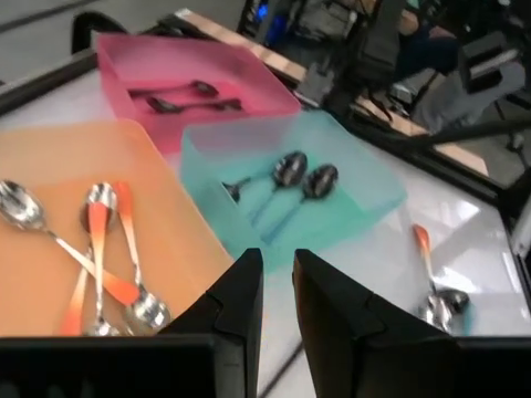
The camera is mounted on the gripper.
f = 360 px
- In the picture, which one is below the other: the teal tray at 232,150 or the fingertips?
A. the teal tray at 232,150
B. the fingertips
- B
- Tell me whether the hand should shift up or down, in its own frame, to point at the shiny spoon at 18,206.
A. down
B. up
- A
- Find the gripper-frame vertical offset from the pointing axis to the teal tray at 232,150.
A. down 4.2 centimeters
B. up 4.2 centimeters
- A
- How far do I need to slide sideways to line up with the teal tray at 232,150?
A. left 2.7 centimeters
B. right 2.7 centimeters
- A
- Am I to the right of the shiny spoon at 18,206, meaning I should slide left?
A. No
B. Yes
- B
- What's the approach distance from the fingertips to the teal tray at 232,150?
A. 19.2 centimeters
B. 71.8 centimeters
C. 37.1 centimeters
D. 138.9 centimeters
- C
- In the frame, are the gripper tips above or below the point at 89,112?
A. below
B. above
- A
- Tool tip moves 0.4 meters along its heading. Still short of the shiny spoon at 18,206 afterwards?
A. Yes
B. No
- B
